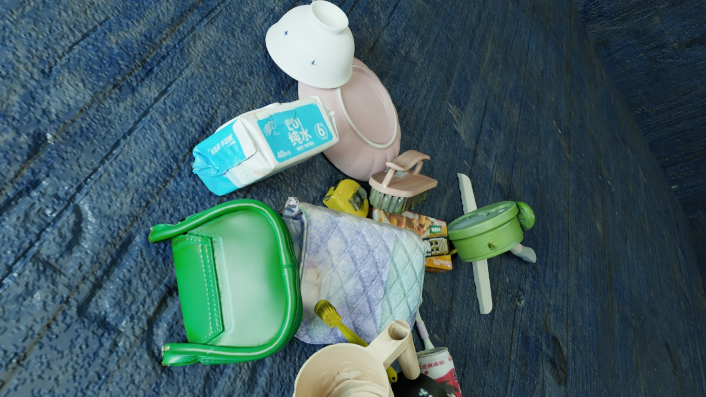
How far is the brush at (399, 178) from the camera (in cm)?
65.8
